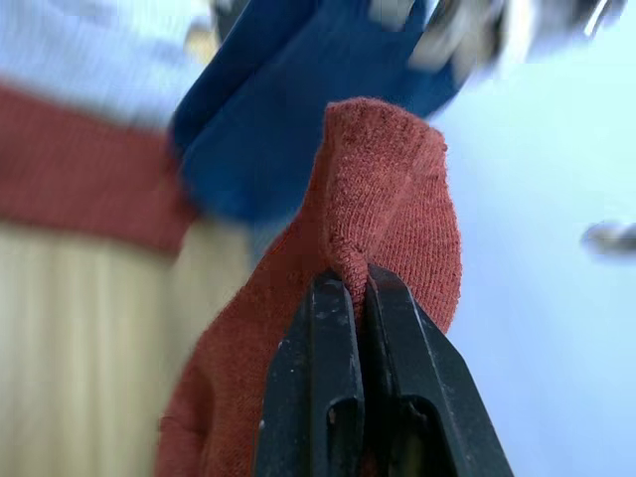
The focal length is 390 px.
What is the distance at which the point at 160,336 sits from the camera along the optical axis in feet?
0.786

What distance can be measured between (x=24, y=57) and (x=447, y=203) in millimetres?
274

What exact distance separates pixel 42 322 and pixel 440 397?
0.715 ft

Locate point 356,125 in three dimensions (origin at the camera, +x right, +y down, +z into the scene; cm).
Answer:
(1.0, -3.0, 10.5)

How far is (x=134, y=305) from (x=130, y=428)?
6.9 centimetres

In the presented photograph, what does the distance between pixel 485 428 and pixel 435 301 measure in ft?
0.165

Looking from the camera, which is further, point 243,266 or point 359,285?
point 243,266

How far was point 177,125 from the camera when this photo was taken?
274 mm

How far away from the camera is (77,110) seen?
0.825ft

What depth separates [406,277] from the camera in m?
0.102

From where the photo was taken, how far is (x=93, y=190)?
0.789 ft

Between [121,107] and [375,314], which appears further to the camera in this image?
[121,107]

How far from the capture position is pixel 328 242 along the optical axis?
92 mm

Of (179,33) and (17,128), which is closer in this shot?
(17,128)

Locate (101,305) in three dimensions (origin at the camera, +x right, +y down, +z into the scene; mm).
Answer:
(-127, 41, 223)

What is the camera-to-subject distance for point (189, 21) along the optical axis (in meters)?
0.350

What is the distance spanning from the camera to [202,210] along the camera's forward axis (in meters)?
0.293

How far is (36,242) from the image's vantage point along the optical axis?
0.693 feet

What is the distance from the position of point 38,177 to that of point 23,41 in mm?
94

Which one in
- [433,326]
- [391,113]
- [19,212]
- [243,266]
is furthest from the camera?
[243,266]

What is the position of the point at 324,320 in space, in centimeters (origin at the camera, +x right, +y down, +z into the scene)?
(0.1, 1.5, 6.9)

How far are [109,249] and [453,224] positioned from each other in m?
0.210

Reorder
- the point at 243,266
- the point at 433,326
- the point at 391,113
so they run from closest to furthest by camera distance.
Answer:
the point at 433,326, the point at 391,113, the point at 243,266
